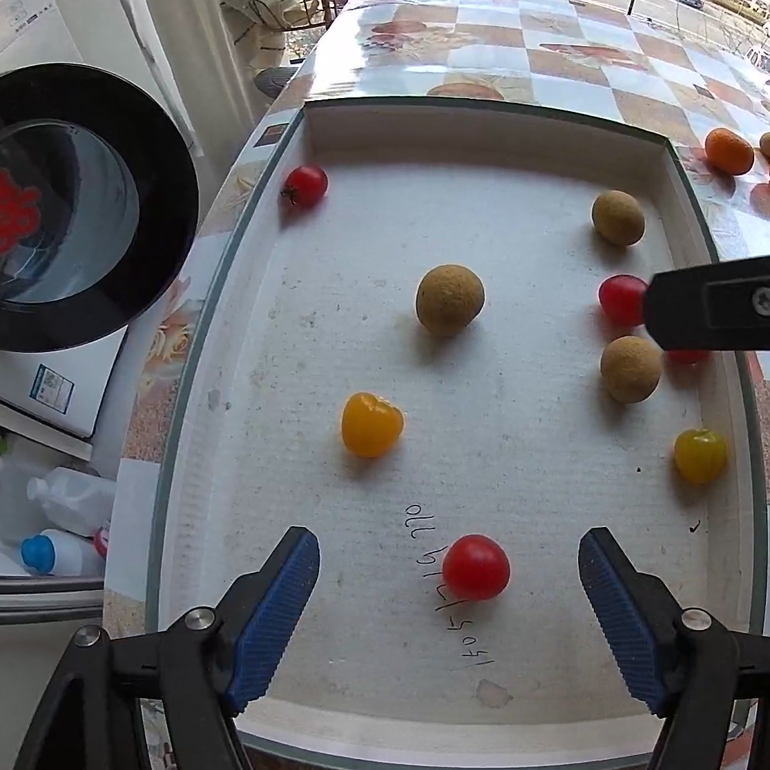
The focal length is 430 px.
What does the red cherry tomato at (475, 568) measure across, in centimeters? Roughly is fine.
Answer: 2 centimeters
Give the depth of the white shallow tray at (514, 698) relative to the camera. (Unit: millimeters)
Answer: 128 millimeters
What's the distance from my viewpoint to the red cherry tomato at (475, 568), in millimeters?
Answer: 127 millimeters
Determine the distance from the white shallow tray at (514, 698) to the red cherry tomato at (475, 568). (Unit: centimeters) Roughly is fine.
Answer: 6 centimeters
